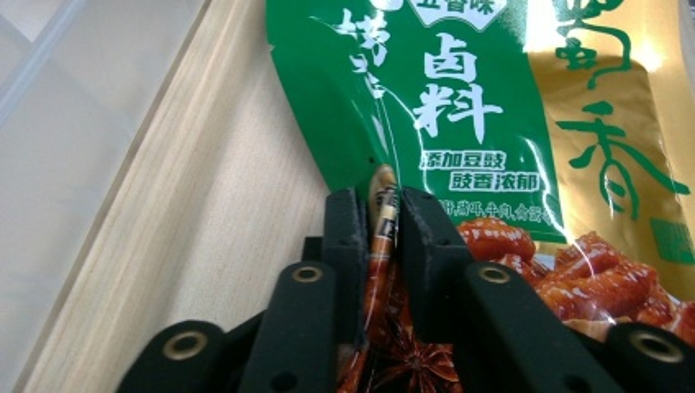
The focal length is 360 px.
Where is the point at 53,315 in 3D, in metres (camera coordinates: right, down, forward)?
(-0.084, 0.034, 0.101)

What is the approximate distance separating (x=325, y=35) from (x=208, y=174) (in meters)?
0.063

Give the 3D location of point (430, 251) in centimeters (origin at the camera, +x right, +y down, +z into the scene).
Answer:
(1.6, 1.1, 7.1)

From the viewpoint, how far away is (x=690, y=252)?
0.108m

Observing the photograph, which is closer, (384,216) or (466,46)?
(384,216)

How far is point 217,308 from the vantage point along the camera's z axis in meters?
0.104

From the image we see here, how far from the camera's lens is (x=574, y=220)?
98 millimetres

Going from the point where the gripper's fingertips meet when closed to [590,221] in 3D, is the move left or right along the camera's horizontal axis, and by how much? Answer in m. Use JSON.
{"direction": "right", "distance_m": 0.062}

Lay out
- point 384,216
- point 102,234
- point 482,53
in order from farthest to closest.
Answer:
point 482,53 → point 102,234 → point 384,216

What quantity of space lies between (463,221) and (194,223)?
82 millimetres

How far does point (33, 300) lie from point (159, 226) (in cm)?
3.5

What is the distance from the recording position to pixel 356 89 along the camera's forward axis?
11.1cm

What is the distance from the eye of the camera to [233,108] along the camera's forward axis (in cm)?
13.2

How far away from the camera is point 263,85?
13.7cm

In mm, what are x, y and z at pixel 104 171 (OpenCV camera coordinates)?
(-77, -8, 112)

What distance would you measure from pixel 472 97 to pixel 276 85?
7.3 cm

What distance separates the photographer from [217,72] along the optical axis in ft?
0.455

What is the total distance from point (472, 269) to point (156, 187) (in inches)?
4.03

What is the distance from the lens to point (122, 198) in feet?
0.380

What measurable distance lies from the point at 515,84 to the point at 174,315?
138mm

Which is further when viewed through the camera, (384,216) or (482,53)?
(482,53)

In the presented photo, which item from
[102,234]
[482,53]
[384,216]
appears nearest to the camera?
[384,216]

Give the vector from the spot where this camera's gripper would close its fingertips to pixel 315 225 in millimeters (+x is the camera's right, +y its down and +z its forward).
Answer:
(-20, 2, 2)

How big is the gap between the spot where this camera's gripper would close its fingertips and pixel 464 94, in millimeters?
56

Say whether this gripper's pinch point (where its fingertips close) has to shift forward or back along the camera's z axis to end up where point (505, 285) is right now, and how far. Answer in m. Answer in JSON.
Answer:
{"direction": "back", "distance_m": 0.050}

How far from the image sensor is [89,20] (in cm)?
10.8

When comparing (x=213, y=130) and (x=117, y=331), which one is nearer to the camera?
(x=117, y=331)
